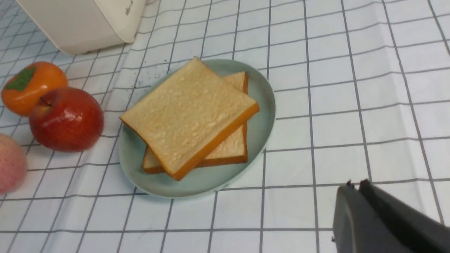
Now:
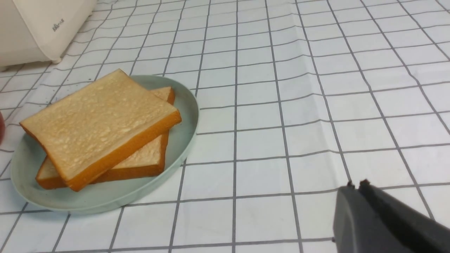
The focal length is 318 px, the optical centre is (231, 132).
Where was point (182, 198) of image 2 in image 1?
[266, 184]
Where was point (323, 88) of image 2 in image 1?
[403, 64]
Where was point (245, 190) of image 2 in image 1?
[324, 179]
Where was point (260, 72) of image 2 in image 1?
[333, 46]
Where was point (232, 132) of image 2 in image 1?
[307, 117]
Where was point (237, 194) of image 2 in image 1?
[317, 182]
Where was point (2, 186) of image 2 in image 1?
[113, 169]
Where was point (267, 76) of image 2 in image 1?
[340, 50]
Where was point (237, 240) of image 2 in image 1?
[319, 226]
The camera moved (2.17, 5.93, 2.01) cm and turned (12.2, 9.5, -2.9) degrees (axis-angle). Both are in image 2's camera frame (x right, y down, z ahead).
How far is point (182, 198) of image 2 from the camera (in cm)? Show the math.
Same point in image 1: (266, 184)
Lens distortion: small
Corrected for the turn = (266, 184) rotated by (-12.2, -9.5, 2.9) degrees = (209, 257)
Disparity in y = 257 - 198 = 59 px
Pixels from centre = 257 - 132 = 125 px
Depth = (focal length · move down - pixels from centre · move ahead) / disparity = (318 · 5.93 - 125 · 2.01) / 59 = (1885.74 - 251.25) / 59 = 1634.49 / 59 = 27.7 cm
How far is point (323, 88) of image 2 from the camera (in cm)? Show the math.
Same point in image 1: (403, 64)
Lens distortion: small
Corrected for the turn = (403, 64) rotated by (-12.2, -9.5, 2.9) degrees = (339, 142)
Disparity in y = 142 - 88 = 54 px
Pixels from centre = 142 - 132 = 10 px
Depth = (focal length · move down - pixels from centre · move ahead) / disparity = (318 · 5.93 - 10 · 2.01) / 54 = (1885.74 - 20.1) / 54 = 1865.64 / 54 = 34.5 cm
